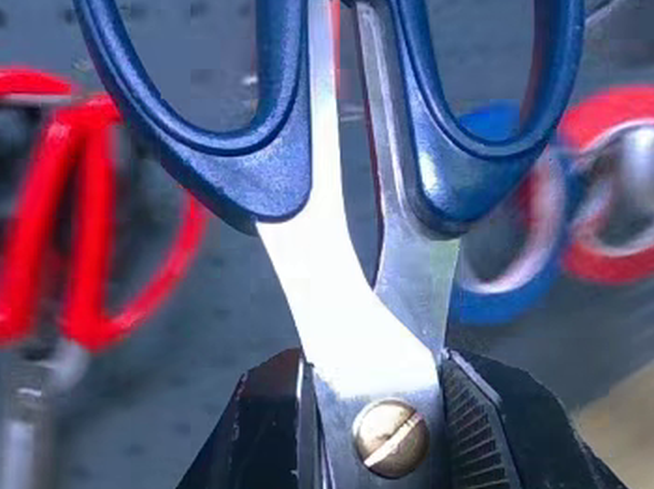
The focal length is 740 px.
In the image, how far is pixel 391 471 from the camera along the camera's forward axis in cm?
9.4

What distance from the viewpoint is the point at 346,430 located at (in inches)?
3.72

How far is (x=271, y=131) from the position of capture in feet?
0.317

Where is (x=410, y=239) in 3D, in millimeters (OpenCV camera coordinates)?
(11, 0, 102)

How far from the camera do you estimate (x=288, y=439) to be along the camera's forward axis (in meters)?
0.076

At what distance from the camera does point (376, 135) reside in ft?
0.344

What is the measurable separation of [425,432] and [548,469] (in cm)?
2.7

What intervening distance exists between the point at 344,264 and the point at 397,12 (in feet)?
0.123

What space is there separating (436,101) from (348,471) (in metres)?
0.052

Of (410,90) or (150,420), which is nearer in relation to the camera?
(410,90)

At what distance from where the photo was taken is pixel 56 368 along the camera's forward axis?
270 mm

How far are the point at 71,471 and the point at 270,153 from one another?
0.809 feet

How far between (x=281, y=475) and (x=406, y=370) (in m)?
0.031

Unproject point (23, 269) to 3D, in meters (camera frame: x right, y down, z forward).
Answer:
(-0.098, 0.008, 0.236)

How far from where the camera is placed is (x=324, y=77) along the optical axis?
0.104 metres

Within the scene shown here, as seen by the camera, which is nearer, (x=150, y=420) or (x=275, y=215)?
(x=275, y=215)

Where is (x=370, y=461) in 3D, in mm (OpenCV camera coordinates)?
(6, 28, 94)

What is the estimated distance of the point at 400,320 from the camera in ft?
0.325

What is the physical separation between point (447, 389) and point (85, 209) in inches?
7.14

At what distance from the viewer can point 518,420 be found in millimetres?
79
